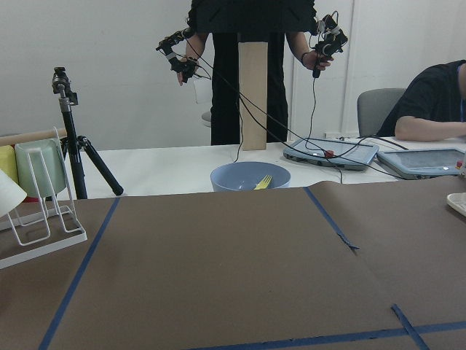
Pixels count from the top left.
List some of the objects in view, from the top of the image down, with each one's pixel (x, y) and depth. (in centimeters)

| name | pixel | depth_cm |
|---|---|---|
| gray chair | [373, 106] | 181.3 |
| black tripod | [71, 144] | 79.5 |
| yellow cup | [7, 154] | 50.0 |
| light green cup | [44, 156] | 52.0 |
| blue bowl | [241, 176] | 89.5 |
| yellow fork | [264, 183] | 87.6 |
| white cup | [11, 195] | 46.8 |

